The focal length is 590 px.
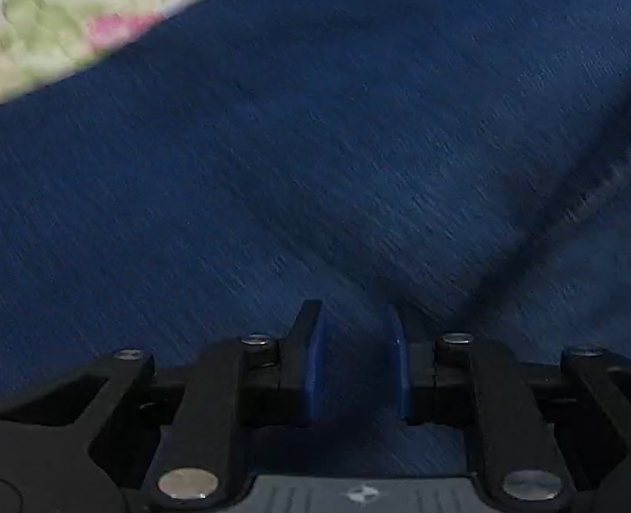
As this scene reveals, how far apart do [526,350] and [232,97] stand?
0.456ft

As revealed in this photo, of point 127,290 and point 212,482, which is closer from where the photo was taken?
point 212,482

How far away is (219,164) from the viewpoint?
0.657 feet

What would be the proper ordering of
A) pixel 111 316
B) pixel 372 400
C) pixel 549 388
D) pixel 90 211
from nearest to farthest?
pixel 549 388 < pixel 372 400 < pixel 111 316 < pixel 90 211

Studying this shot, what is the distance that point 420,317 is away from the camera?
0.511ft

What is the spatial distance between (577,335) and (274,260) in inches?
3.74

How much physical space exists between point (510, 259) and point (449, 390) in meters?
0.08

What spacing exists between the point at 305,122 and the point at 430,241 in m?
0.07

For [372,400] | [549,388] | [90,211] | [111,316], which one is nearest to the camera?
[549,388]

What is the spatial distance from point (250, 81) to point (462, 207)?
0.10 meters

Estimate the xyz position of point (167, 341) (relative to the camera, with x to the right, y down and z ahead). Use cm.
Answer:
(-4.3, 2.5, 16.4)

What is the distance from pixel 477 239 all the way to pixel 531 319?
3.0cm

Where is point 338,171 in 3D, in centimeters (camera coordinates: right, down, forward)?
(0.8, -2.8, 19.1)

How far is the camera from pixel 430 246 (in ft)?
0.56

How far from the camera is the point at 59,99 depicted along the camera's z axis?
22.1cm

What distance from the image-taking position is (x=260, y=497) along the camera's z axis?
0.06 m

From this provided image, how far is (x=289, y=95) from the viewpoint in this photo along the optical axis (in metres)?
0.21

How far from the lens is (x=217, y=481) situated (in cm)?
6.6

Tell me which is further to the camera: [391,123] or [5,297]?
[391,123]

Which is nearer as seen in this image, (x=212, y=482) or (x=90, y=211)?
(x=212, y=482)

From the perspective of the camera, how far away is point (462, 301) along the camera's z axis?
0.16m

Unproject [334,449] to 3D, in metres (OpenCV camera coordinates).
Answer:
(0.004, 0.049, 0.144)

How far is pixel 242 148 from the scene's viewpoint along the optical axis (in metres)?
0.20
